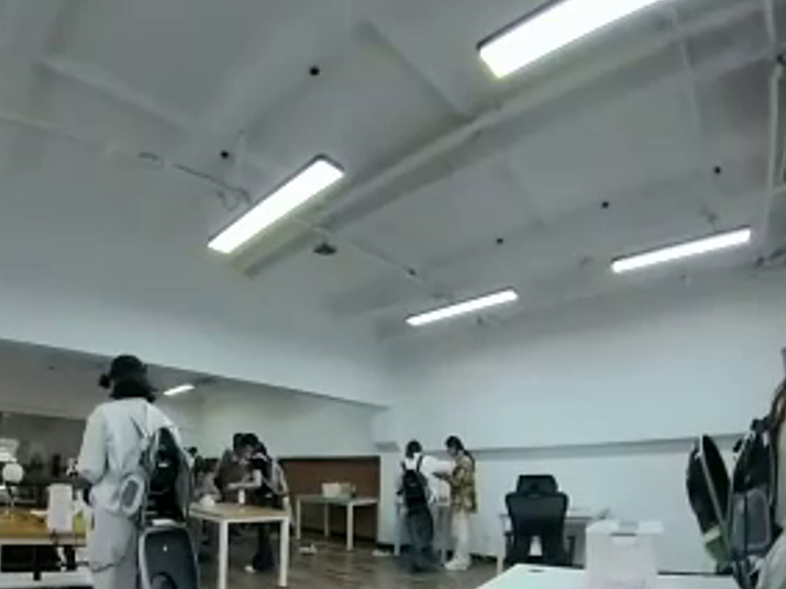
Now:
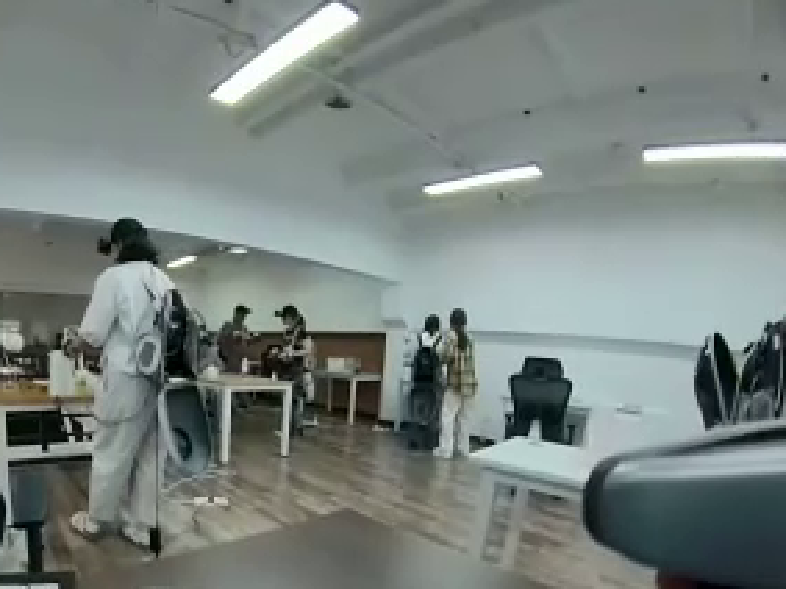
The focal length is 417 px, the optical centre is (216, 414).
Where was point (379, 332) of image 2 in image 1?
[372, 455]
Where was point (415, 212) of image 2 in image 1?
[401, 340]
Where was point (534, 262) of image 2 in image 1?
[518, 379]
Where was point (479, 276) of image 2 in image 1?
[466, 397]
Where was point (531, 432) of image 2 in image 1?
[532, 550]
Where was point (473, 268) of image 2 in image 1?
[460, 389]
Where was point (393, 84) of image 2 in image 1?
[374, 227]
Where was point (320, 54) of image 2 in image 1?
[308, 206]
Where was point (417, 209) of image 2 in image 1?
[403, 338]
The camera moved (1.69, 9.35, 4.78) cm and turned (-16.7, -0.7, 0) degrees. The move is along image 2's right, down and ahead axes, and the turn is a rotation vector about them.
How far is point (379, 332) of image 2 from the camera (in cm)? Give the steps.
In image 1: (372, 455)
Lens distortion: small
Corrected for the turn = (372, 455) rotated by (16.7, 0.7, 0) degrees = (380, 332)
Disparity in x = 380 - 379 = 1 px, too small to triangulate
Estimated depth ≈ 596.6 cm
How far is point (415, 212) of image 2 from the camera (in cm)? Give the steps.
In image 1: (401, 340)
Lens distortion: too large to triangulate
Estimated depth ≈ 525.1 cm
